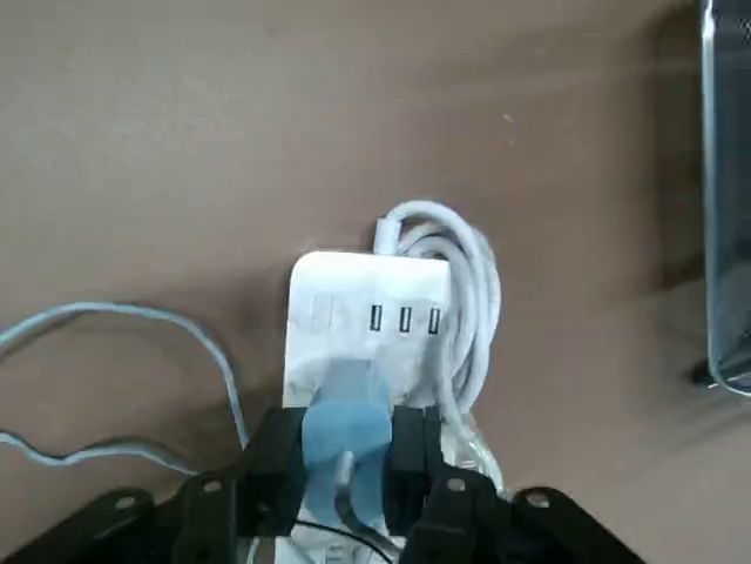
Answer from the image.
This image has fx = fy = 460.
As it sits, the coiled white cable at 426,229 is sixty-two millimetres tall.
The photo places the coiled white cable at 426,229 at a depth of two hundred eighteen millimetres.
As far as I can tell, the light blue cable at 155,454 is two hundred fifteen millimetres from the camera.
